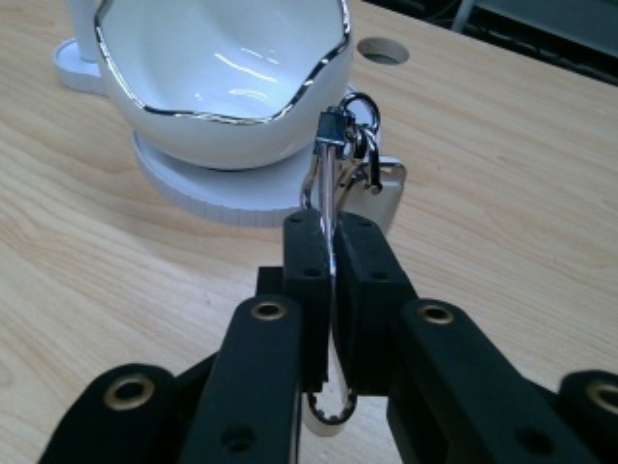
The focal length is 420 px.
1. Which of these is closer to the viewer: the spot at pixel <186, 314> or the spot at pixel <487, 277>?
the spot at pixel <186, 314>
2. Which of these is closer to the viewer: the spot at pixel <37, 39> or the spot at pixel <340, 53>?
the spot at pixel <340, 53>
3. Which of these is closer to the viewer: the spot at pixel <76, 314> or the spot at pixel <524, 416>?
the spot at pixel <524, 416>
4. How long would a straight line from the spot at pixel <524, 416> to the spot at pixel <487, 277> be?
8.1 inches
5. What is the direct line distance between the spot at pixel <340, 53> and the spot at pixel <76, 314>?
7.2 inches
